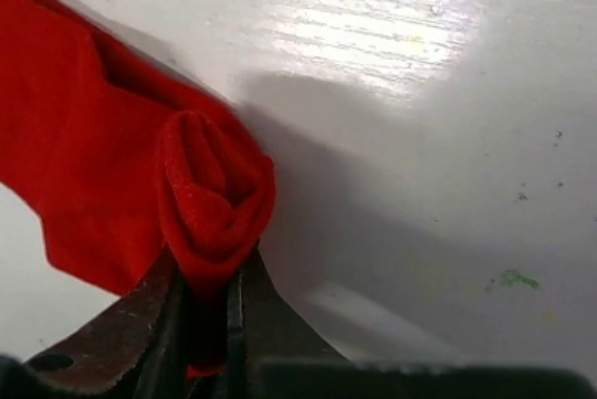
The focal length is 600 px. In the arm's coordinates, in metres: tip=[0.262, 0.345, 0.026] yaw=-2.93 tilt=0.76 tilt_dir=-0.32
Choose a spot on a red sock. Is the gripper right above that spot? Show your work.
Red sock: pixel (129, 161)
Where the gripper would land: (249, 226)
Offset right in the picture: about -0.033 m
Offset up in the picture: about 0.013 m
Picture right, in the arm's axes = (cos(yaw), sin(yaw)) = (cos(-2.93), sin(-2.93)) = (-0.978, -0.210)
Picture up, in the arm's axes = (-sin(yaw), cos(yaw)) = (0.210, -0.978)
Move = offset right * picture right + offset up * picture up = -0.033 * (-0.978, -0.210) + 0.013 * (0.210, -0.978) = (0.035, -0.006) m
New position = tip + move = (0.262, 0.345) + (0.035, -0.006) = (0.297, 0.339) m
Length of the move = sqrt(0.035^2 + (-0.006)^2) = 0.036 m
Lined up (within 0.02 m)? 0.036 >= 0.02, so no
